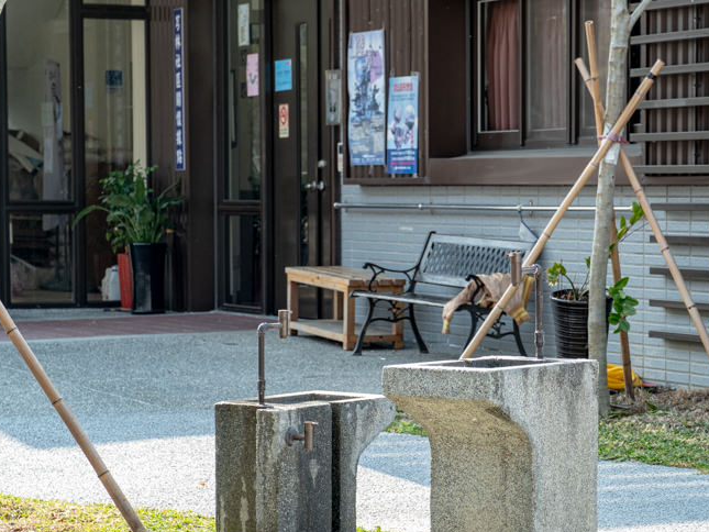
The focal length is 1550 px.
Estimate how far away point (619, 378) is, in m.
10.000
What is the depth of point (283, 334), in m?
5.809
